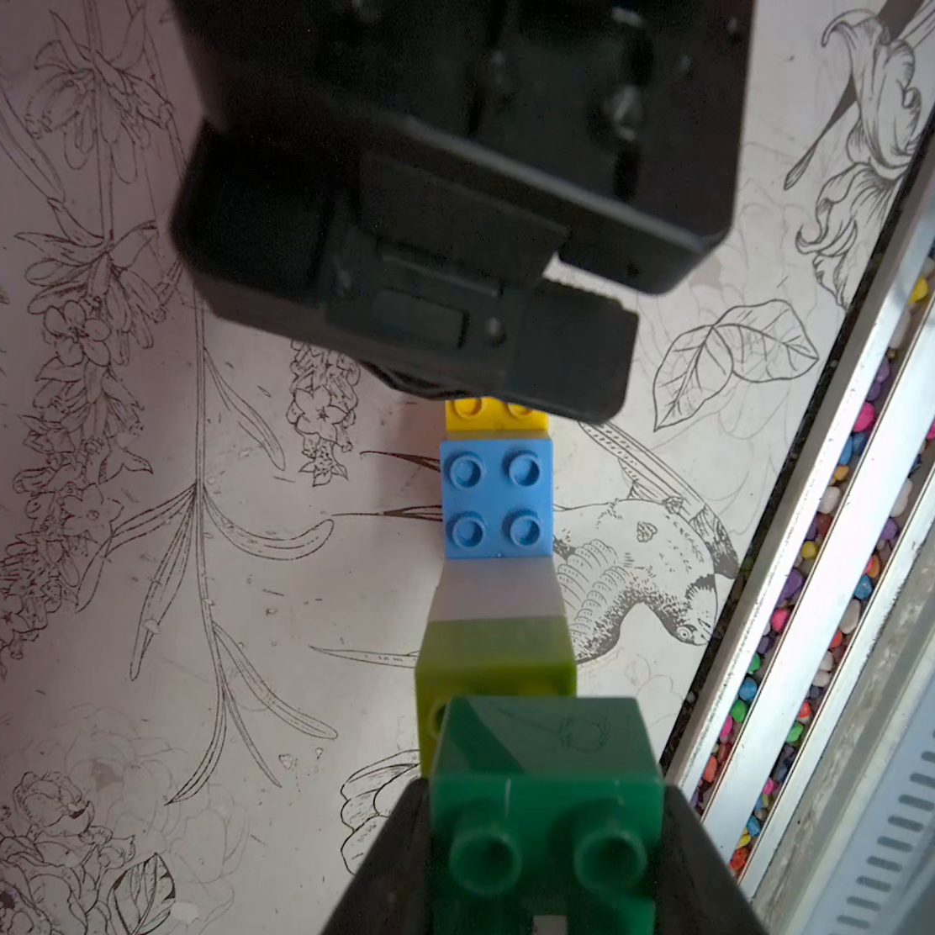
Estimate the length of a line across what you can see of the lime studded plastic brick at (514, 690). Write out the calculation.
True size ≈ 3.2 cm
Edge pixels: (416, 698), (576, 686)
Size in pixels = sqrt((576 - 416)^2 + (698 - 686)^2) = 160 px
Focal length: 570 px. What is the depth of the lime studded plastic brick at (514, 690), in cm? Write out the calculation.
Depth = focal length * true size / size in pixels = 570 * 3.2 / 160 = 11.4 cm
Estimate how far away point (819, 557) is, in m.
0.23
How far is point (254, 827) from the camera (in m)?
0.24
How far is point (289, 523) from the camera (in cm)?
21.7
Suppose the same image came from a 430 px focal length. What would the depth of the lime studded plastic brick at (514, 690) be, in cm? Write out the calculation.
Depth = focal length * true size / size in pixels = 430 * 3.2 / 160 = 8.6 cm
